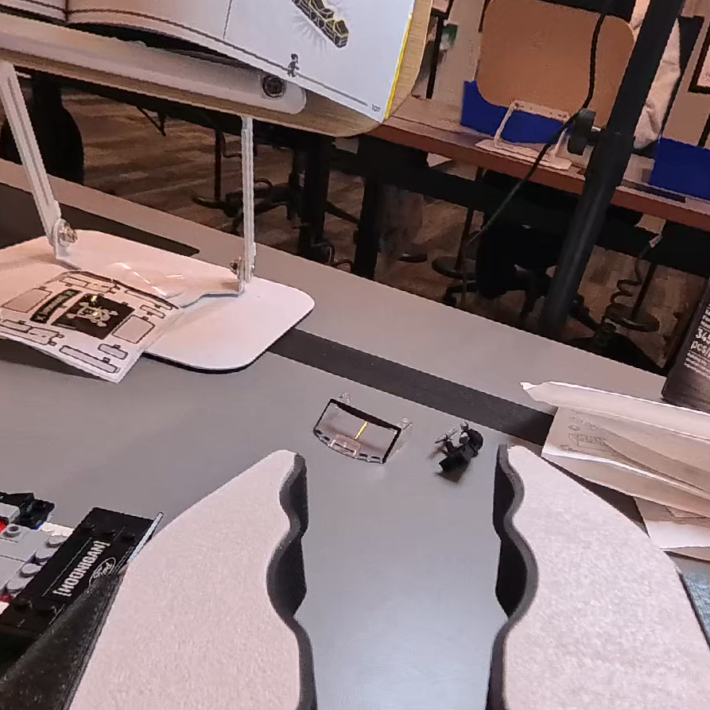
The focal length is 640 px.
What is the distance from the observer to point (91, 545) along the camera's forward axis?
0.233m

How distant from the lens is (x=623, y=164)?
544 mm

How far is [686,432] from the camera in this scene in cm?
32.9

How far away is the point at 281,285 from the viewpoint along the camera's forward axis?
0.566 m

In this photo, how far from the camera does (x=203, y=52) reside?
392mm

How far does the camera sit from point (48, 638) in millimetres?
79

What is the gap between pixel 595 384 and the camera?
19.93 inches

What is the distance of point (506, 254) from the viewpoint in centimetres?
227.9

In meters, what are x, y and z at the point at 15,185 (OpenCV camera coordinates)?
(-0.323, -0.149, 0.698)

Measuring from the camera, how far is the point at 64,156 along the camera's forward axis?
2647 millimetres

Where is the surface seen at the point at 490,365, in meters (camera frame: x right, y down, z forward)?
(0.109, 0.013, 0.506)
